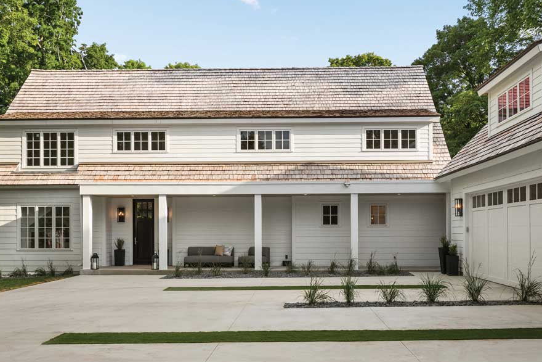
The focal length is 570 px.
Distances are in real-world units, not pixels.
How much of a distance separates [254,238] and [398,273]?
4752 millimetres

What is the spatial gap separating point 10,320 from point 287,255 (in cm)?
1099

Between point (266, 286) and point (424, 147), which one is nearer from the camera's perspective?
point (266, 286)

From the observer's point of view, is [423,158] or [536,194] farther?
[423,158]

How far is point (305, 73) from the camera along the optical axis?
21814 millimetres

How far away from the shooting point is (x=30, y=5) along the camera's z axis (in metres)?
31.8

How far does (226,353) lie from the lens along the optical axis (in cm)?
674

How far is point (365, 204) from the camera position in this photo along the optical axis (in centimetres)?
1927

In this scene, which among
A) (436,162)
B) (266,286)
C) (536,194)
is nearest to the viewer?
(536,194)

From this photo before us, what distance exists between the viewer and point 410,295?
11706 millimetres

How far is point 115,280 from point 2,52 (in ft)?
51.3

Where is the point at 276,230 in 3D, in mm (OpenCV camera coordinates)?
(209, 1682, 19555)

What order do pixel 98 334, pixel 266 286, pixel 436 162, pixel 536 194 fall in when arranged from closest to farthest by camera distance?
pixel 98 334, pixel 536 194, pixel 266 286, pixel 436 162

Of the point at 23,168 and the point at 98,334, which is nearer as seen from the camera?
the point at 98,334

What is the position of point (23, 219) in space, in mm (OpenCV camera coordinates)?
(-8186, 1258, 19314)

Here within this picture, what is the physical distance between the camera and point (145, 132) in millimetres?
19711

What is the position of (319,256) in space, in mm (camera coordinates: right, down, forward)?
(1639, 2531, 19237)

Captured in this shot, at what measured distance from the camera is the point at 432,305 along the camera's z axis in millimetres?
10122

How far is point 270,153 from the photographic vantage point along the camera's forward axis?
1944 centimetres

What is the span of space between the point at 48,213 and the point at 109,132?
3293mm

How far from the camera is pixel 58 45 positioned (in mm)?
32095

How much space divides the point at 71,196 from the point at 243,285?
7935 millimetres

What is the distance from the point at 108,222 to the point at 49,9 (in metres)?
18.2
